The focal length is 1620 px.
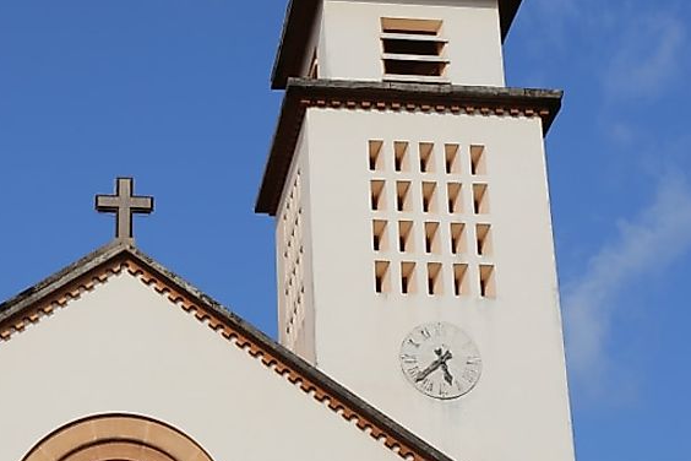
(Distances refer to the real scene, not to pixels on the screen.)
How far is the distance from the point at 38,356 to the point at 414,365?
5885mm

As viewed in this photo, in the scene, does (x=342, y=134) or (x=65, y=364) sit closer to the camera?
(x=65, y=364)

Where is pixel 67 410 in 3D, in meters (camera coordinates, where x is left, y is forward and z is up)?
(3.57, 20.71, -2.31)

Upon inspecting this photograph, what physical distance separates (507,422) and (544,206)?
12.1ft

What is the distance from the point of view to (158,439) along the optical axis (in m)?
20.8

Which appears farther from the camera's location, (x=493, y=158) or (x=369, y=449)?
(x=493, y=158)

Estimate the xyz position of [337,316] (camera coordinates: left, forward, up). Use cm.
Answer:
(12, 2413, -128)

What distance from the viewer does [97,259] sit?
70.5ft

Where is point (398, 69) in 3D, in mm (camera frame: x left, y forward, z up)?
(-871, 26734, 2642)

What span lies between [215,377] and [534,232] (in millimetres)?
6421

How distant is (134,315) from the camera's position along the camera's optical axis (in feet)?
70.6

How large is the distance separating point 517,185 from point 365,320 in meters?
3.46

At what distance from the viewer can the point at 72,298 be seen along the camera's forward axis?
70.1 ft

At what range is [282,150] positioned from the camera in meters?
27.1

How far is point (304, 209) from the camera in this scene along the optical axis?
25.7 metres

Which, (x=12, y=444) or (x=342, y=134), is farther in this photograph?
(x=342, y=134)

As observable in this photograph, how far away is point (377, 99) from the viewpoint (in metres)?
25.7

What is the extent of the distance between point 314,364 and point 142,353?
3.45 meters

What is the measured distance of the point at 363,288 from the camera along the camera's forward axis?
2445 cm

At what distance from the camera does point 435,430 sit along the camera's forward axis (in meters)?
23.6

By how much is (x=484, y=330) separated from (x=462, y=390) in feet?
3.46
